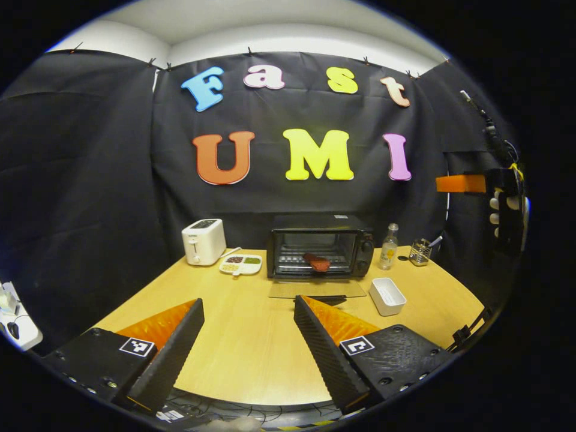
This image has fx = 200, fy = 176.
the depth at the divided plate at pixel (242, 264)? Approx. 65.7 centimeters.
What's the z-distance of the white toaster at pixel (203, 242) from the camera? Approx. 62.9 centimeters.
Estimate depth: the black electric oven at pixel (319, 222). Approx. 60.8 centimeters.
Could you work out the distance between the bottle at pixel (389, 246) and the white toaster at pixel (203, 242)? Approx. 66.0 centimeters.
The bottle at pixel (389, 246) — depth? Approx. 60.0 centimeters.
